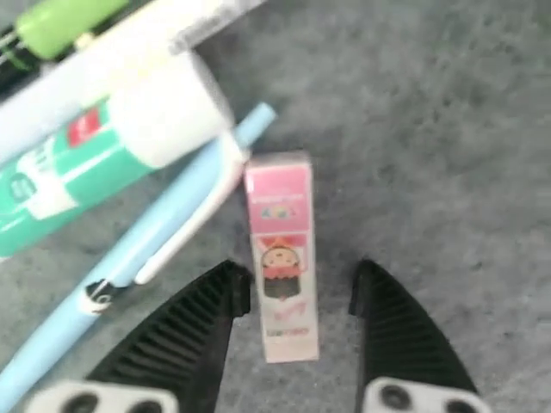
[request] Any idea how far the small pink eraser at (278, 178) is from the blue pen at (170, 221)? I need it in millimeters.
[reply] It's about 33 millimeters.
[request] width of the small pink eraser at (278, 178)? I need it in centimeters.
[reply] About 1.7 centimeters.
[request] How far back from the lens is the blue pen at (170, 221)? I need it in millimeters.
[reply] Somewhere near 107 millimeters.
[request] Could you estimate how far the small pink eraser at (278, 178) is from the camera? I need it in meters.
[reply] Maybe 0.101 meters.
